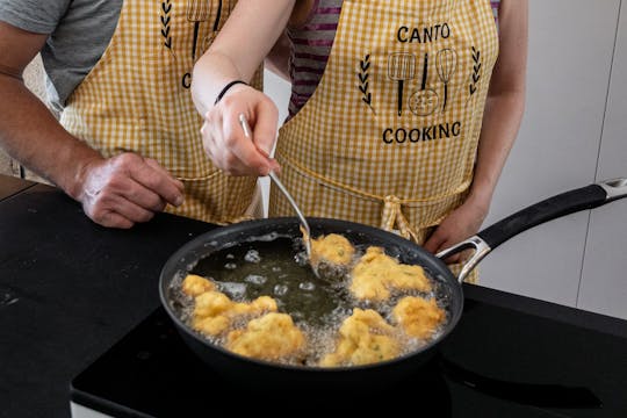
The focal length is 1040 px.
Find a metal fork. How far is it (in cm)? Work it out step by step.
Position in the image: (287, 196)
Opposite edges: (240, 114), (317, 275)
Size in pixels = √((317 − 240)² + (275 − 114)²) = 178 px
Real size ≈ 17.6 cm
Depth = focal length × real size ÷ size in pixels = 1040 × 17.6 ÷ 178 = 102.8 cm
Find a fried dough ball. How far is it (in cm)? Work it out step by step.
Position in the image: (225, 311)
Opposite edges: (193, 316), (275, 303)
Size in pixels = √((275 − 193)² + (316 − 303)²) = 83 px
Real size ≈ 7.4 cm
Depth = focal length × real size ÷ size in pixels = 1040 × 7.4 ÷ 83 = 92.7 cm
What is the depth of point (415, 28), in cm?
127.3
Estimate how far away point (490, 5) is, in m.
1.346
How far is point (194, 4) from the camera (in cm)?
127.3
